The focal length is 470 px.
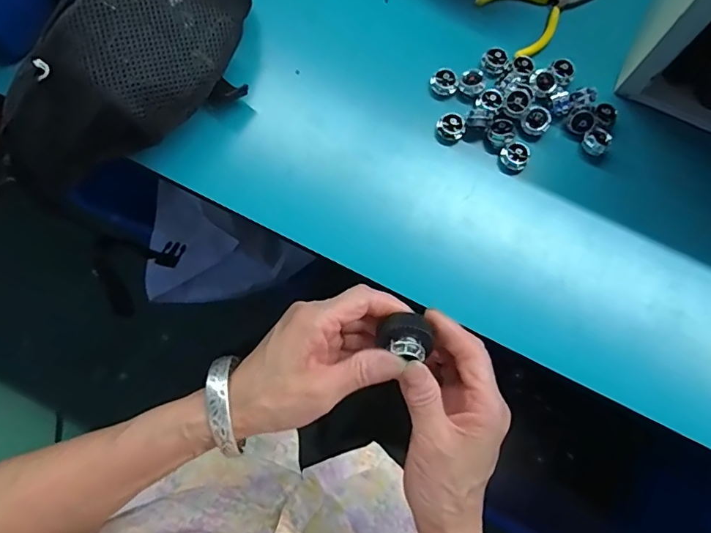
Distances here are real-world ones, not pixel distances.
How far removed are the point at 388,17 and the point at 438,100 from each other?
102mm

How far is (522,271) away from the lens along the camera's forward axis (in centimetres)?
40.3

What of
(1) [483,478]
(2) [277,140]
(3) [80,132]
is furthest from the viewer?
(2) [277,140]

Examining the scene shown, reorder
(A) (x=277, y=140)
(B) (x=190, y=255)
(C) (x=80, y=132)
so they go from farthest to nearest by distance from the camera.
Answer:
(B) (x=190, y=255) > (A) (x=277, y=140) > (C) (x=80, y=132)

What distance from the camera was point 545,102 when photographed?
43.7 cm

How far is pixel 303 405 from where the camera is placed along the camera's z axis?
0.917 ft

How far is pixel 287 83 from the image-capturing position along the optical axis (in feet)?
1.461

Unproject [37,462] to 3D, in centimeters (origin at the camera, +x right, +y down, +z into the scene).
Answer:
(-19.4, 12.0, 29.5)

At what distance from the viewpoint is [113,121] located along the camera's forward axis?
1.184 ft

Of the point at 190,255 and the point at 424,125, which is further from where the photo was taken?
the point at 190,255

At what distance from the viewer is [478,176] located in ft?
1.401

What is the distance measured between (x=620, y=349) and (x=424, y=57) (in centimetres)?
31.7

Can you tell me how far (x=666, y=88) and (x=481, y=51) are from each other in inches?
6.86

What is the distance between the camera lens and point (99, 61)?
351 millimetres

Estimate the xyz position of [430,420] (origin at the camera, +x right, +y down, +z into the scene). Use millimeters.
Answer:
(46, 94, 291)

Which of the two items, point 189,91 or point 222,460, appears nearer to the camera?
point 189,91

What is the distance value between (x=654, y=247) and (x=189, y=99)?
0.419m

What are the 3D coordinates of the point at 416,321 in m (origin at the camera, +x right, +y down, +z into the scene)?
(0.040, 0.036, 0.312)

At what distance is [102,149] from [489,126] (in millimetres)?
328

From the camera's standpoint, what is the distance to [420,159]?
43.3cm

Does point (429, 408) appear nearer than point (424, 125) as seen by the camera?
Yes

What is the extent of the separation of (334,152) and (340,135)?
0.018 metres

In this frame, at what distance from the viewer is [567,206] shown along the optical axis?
16.69 inches
